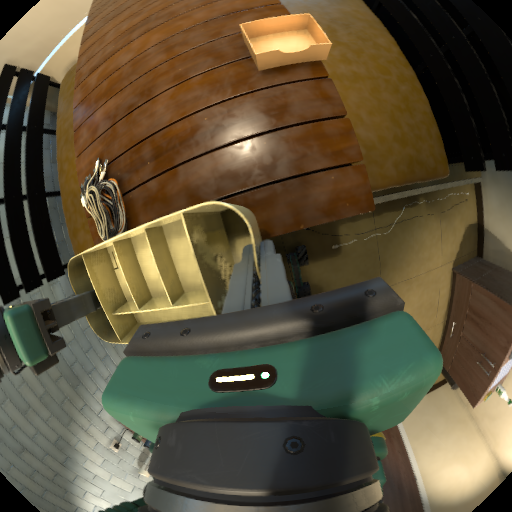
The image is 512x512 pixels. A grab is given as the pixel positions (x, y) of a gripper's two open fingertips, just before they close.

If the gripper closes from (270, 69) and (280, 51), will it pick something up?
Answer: Yes

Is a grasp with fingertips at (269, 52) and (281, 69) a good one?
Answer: No

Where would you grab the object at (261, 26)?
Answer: [[306, 41], [326, 32]]

